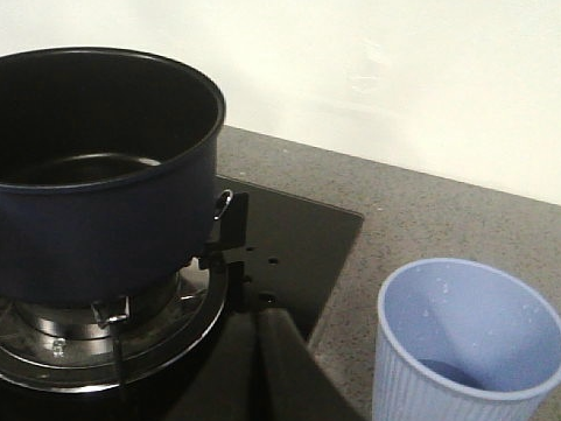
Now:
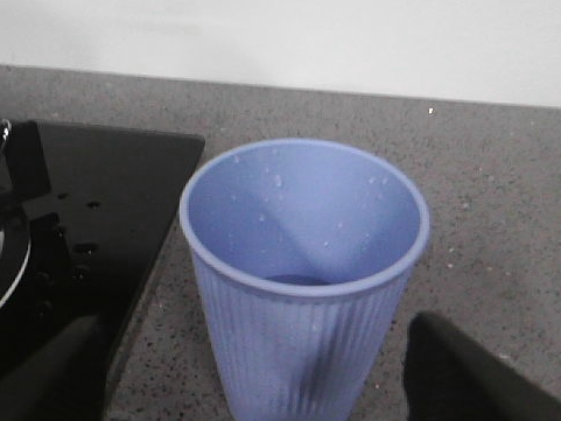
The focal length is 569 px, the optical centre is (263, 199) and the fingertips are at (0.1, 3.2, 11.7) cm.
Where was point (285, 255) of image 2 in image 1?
[437, 344]
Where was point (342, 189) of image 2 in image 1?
[497, 306]
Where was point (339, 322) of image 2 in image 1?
[488, 419]
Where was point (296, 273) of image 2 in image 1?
[445, 361]
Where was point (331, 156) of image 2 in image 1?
[493, 280]
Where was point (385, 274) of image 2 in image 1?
[530, 391]
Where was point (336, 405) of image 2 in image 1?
out of view
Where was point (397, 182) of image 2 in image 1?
[546, 313]
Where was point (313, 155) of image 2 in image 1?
[478, 275]
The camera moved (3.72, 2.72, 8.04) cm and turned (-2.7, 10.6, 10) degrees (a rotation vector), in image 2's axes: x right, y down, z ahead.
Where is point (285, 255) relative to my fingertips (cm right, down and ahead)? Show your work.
Same point in image 1: (437, 344)
Lens distortion: small
With the camera's turn undone = (437, 344) rotated by (2.7, -10.6, -10) degrees = (345, 289)
Disparity in x = 345 - 285 = 60 px
Pixels from centre = 345 - 263 = 82 px
Depth = (focal length * move right - pixels from centre * move ahead) / disparity = (569 * 3.72 - 82 * 8.04) / 60 = (2116.68 - 659.28) / 60 = 1457.4 / 60 = 24.3 cm
Right of the camera = (x - centre x) * depth / focal length = (285 - 263) * 24.3 / 569 = 0.9 cm
Down from the camera = (y - centre y) * depth / focal length = (255 - 199) * 24.3 / 569 = 2.4 cm
From the fingertips = (right, down, depth) - fingertips = (0.9, 2.4, 24.3) - (0.1, 3.2, 11.7) = (0.8, -0.8, 12.6) cm
Is that point where the fingertips would close? no
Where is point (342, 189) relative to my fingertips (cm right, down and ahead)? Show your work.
Same point in image 1: (497, 306)
Lens distortion: small
With the camera's turn undone = (497, 306) rotated by (2.7, -10.6, -10) degrees = (392, 243)
Disparity in y = 243 - 189 = 54 px
Pixels from centre = 243 - 199 = 44 px
Depth = (focal length * move down - pixels from centre * move ahead) / disparity = (569 * 2.72 - 44 * 8.04) / 54 = (1547.68 - 353.76) / 54 = 1193.92 / 54 = 22.1 cm
Right of the camera = (x - centre x) * depth / focal length = (342 - 263) * 22.1 / 569 = 3.1 cm
Down from the camera = (y - centre y) * depth / focal length = (189 - 199) * 22.1 / 569 = -0.4 cm
From the fingertips = (right, down, depth) - fingertips = (3.1, -0.4, 22.1) - (0.1, 3.2, 11.7) = (3.0, -3.6, 10.4) cm
Is that point where the fingertips would close? no
